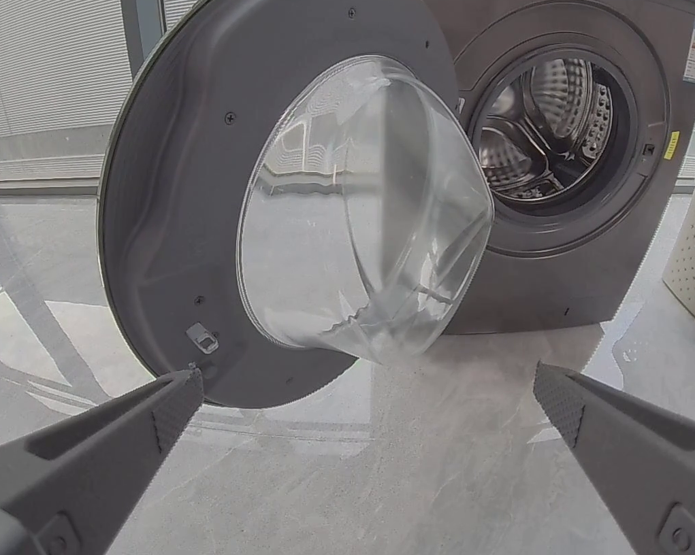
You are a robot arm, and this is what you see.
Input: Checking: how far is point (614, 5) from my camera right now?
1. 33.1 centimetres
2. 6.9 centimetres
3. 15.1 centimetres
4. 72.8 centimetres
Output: 1
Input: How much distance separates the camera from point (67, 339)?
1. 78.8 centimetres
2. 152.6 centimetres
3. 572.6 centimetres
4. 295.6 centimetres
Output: 1
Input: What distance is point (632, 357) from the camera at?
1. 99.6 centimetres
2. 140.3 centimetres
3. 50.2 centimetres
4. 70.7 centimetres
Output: 4
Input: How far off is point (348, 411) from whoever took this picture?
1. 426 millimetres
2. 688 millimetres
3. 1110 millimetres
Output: 2
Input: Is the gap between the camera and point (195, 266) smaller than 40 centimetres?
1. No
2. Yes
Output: 2
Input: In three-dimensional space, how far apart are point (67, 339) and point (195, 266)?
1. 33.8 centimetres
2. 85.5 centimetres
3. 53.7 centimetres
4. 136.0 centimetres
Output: 2
